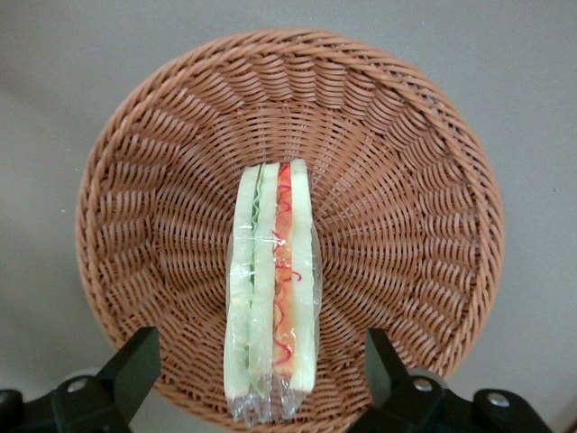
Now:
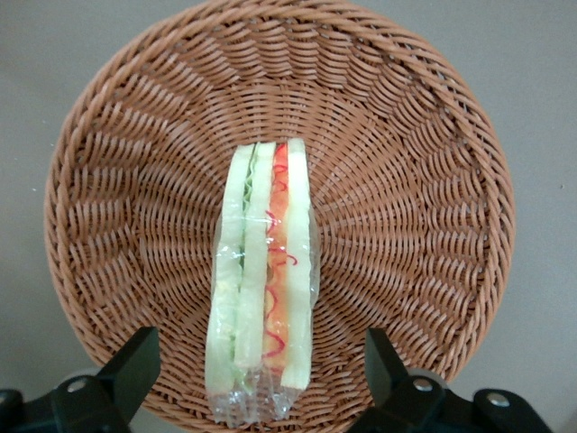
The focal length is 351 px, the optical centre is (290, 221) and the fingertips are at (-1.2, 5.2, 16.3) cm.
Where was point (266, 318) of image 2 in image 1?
[274, 330]
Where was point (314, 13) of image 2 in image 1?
[309, 48]
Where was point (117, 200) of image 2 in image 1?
[138, 220]
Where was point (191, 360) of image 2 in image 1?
[211, 360]
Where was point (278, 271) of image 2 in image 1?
[284, 287]
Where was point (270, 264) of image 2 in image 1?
[277, 281]
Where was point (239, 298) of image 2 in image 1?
[250, 313]
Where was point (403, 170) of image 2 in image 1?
[400, 182]
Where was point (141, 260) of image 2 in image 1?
[162, 271]
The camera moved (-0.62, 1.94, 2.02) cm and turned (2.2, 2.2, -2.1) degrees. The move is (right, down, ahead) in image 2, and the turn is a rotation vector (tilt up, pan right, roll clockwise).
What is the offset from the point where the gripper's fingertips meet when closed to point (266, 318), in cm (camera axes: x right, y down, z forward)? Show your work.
Same point in image 1: (274, 330)
Lens distortion: small
Without the rotation = (274, 330) rotated by (-2.2, -2.2, 2.1) degrees = (256, 344)
Disparity in y = 344 - 318 = 26 px
Pixels from centre = 344 - 221 = 123 px
Depth = (focal length * move down - pixels from centre * move ahead) / disparity = (351 * 1.94 - 123 * 2.02) / 26 = (680.94 - 248.46) / 26 = 432.48 / 26 = 16.6 cm
Right of the camera = (x - centre x) * depth / focal length = (266 - 290) * 16.6 / 351 = -1.1 cm
Down from the camera = (y - centre y) * depth / focal length = (318 - 221) * 16.6 / 351 = 4.6 cm
From the fingertips = (right, down, depth) - fingertips = (-1.1, 4.6, 16.6) - (-1.2, 5.2, 16.3) = (0.1, -0.6, 0.3) cm
Between the fingers? yes
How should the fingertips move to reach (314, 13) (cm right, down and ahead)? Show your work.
Same point in image 1: (309, 48)
Lens distortion: small
Without the rotation = (309, 48) rotated by (-2.2, -2.2, 2.1) degrees = (301, 65)
Disparity in y = 65 - 13 = 52 px
Pixels from centre = 65 - 221 = -156 px
Depth = (focal length * move down - pixels from centre * move ahead) / disparity = (351 * 1.94 - (-156) * 2.02) / 52 = (680.94 - (-315.12)) / 52 = 996.06 / 52 = 19.2 cm
Right of the camera = (x - centre x) * depth / focal length = (314 - 290) * 19.2 / 351 = 1.3 cm
Down from the camera = (y - centre y) * depth / focal length = (13 - 221) * 19.2 / 351 = -11.4 cm
From the fingertips = (right, down, depth) - fingertips = (1.3, -11.4, 19.2) - (-1.2, 5.2, 16.3) = (2.5, -16.6, 2.9) cm
Between the fingers? no
